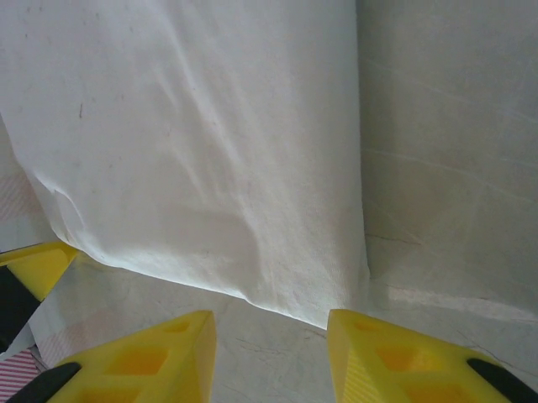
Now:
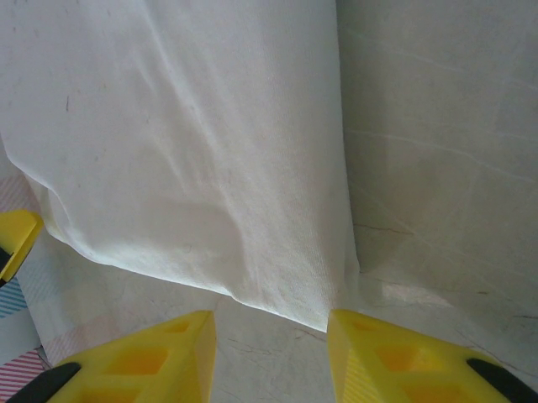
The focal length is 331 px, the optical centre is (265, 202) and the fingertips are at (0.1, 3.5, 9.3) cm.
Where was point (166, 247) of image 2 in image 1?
[183, 252]
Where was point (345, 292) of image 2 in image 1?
[358, 297]
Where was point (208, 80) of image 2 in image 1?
[233, 100]
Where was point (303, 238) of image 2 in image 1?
[321, 248]
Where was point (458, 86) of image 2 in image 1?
[465, 115]
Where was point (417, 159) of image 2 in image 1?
[426, 178]
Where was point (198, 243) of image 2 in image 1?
[215, 249]
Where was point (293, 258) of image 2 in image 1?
[310, 265]
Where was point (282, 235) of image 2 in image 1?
[300, 244]
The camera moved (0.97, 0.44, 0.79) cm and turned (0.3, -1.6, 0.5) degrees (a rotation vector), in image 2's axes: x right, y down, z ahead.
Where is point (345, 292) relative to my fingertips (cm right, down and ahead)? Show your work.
In image 1: (358, 297)
Lens distortion: small
Without the rotation = (358, 297) rotated by (-0.3, 1.6, -0.5) degrees = (369, 299)
Shift in x = 369 − 345 = 24 px
Pixels from centre = 369 − 265 = 104 px
Depth = (focal length × move right − pixels from centre × move ahead) ÷ shift = (331 × 0.97 − 104 × 0.79) ÷ 24 = (321.07 − 82.16) ÷ 24 = 238.91 ÷ 24 = 10.0 cm
Right of the camera = (x − centre x) × depth ÷ focal length = (345 − 265) × 10.0 ÷ 331 = 2.4 cm
Down from the camera = (y − centre y) × depth ÷ focal length = (292 − 202) × 10.0 ÷ 331 = 2.7 cm
From the fingertips = (right, down, depth) − fingertips = (2.4, 2.7, 10.0) − (0.1, 3.5, 9.3) = (2.3, -0.8, 0.7) cm
If I closed now, would that point be between the fingertips? maybe
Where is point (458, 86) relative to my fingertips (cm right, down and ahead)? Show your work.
In image 1: (465, 115)
Lens distortion: small
Without the rotation = (465, 115) rotated by (-0.3, 1.6, -0.5) degrees = (477, 114)
Shift in y = 114 − 86 = 28 px
Pixels from centre = 114 − 202 = -88 px
Depth = (focal length × move down − pixels from centre × move ahead) ÷ shift = (331 × 0.44 − (-88) × 0.79) ÷ 28 = (145.64 − (-69.52)) ÷ 28 = 215.16 ÷ 28 = 7.7 cm
Right of the camera = (x − centre x) × depth ÷ focal length = (458 − 265) × 7.7 ÷ 331 = 4.5 cm
Down from the camera = (y − centre y) × depth ÷ focal length = (86 − 202) × 7.7 ÷ 331 = -2.7 cm
From the fingertips = (right, down, depth) − fingertips = (4.5, -2.7, 7.7) − (0.1, 3.5, 9.3) = (4.4, -6.2, -1.6) cm
If I closed now, would that point be between the fingertips? no
